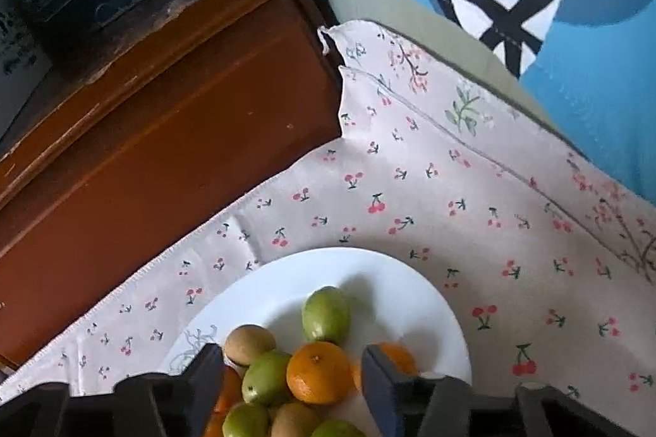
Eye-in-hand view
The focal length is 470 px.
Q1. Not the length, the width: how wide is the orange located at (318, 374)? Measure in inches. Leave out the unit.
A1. 1.3

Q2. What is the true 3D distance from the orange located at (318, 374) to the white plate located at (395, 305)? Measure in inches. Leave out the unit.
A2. 2.4

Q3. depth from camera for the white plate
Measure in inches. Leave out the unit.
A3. 10.2

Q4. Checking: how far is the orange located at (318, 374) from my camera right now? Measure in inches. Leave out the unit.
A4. 9.2

